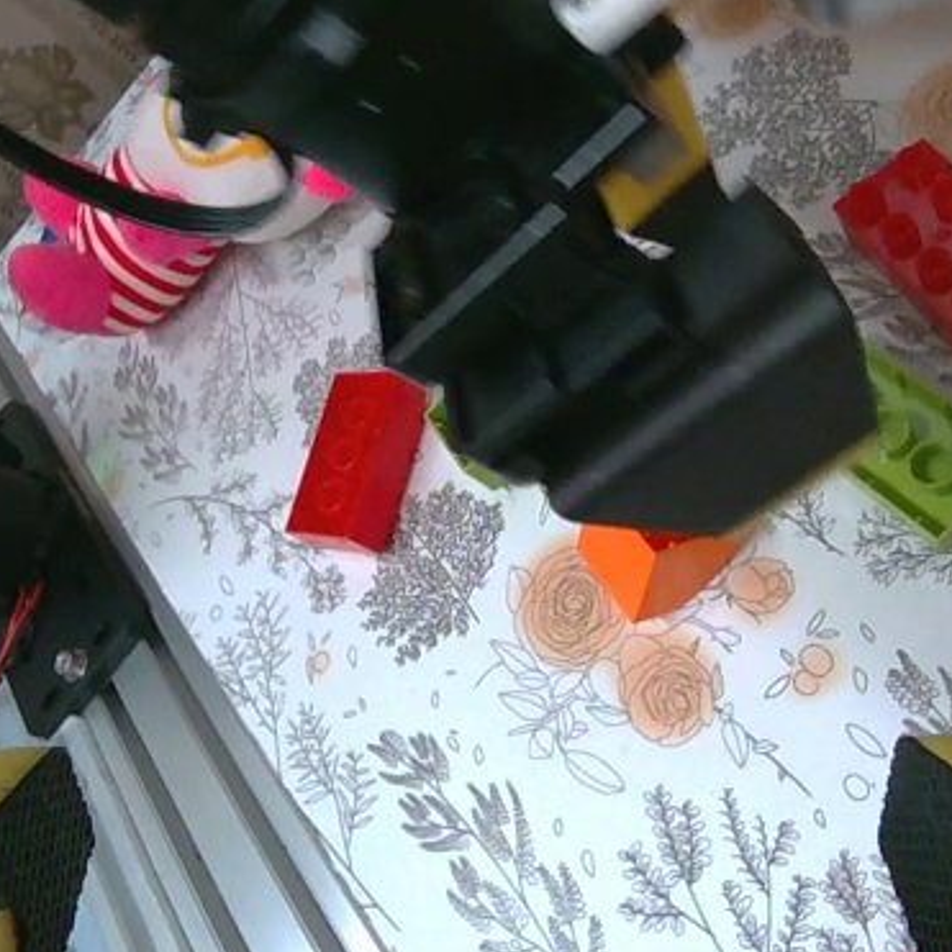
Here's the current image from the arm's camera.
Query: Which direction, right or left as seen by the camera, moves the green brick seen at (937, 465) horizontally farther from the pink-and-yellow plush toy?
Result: right
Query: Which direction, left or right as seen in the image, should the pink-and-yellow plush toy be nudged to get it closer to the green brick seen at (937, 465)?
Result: right
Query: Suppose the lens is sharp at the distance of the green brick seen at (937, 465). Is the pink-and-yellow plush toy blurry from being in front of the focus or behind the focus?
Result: behind the focus
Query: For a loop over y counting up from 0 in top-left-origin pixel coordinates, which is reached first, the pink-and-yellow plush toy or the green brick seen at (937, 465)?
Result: the pink-and-yellow plush toy
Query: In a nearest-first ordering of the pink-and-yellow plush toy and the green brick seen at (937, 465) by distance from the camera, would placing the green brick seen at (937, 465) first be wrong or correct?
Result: correct
